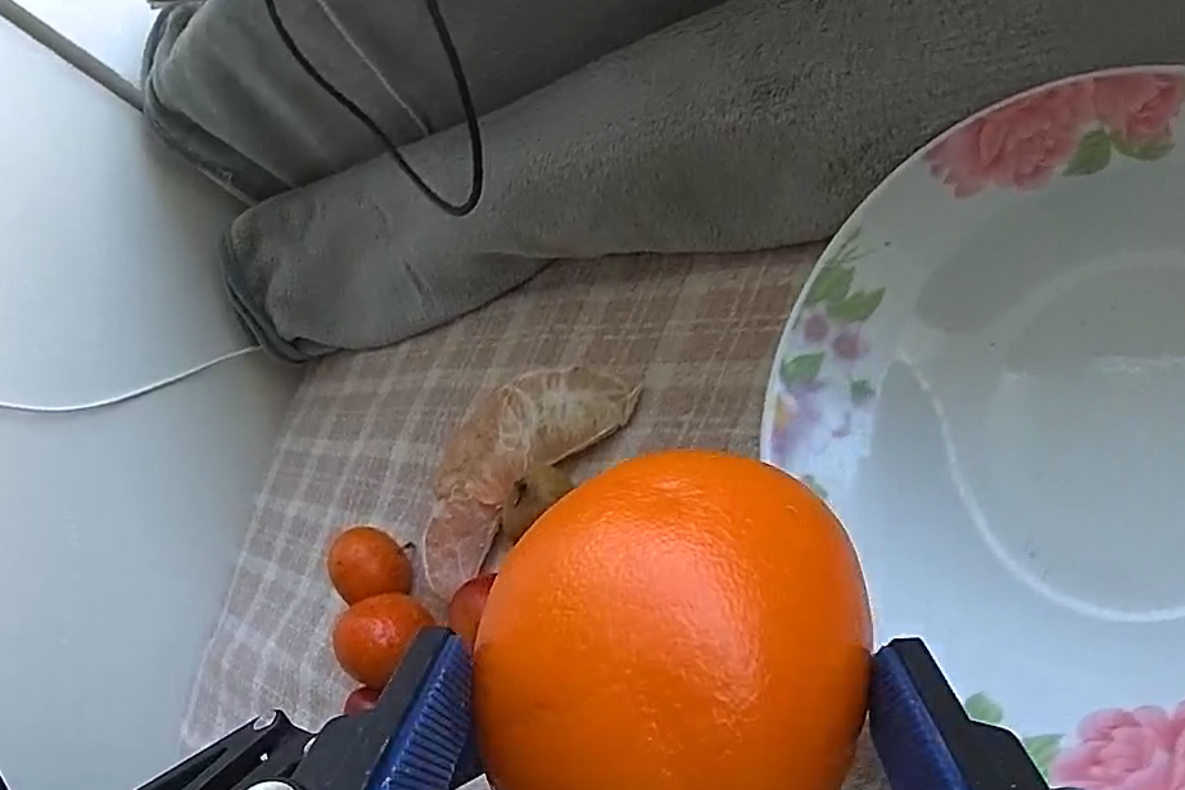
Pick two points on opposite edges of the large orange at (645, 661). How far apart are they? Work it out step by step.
True span ≈ 5.8 cm
Edges: (481, 625), (864, 711)
Span in the image = √((864 - 481)² + (711 - 625)²) = 393 px
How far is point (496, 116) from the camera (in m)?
0.299
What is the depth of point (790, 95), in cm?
20.9
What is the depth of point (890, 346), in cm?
19.6
